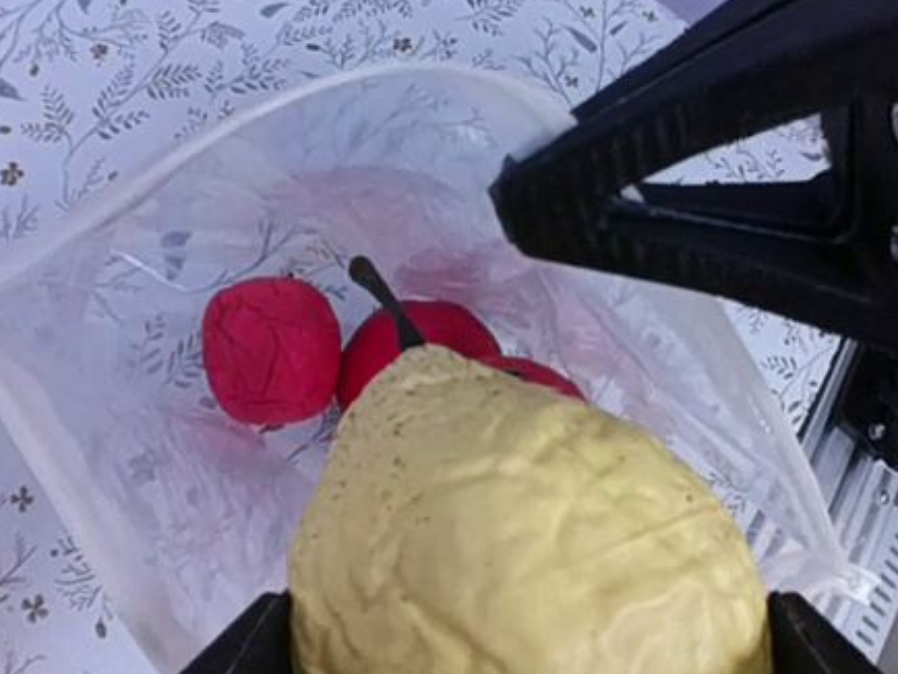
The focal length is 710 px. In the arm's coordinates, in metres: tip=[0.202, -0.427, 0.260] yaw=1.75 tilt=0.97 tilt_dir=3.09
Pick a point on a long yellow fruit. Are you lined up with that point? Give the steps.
Long yellow fruit: at (526, 594)
Spot straight below the gripper: (529, 632)
Gap right in the picture ≈ -0.009 m
Gap up in the picture ≈ 0.005 m
Picture right, in the arm's axes = (cos(yaw), sin(yaw)) = (cos(1.75), sin(1.75)) = (-0.178, 0.984)
Picture up, in the arm's axes = (-sin(yaw), cos(yaw)) = (-0.984, -0.178)
Move = gap right * picture right + gap up * picture up = -0.009 * (-0.178, 0.984) + 0.005 * (-0.984, -0.178) = (-0.003, -0.010) m
New position = tip + move = (0.202, -0.427) + (-0.003, -0.010) = (0.199, -0.437) m
Distance to move = sqrt((-0.003)^2 + (-0.010)^2) = 0.010 m
Lined up (within 0.02 m)? 0.010 < 0.02, so yes
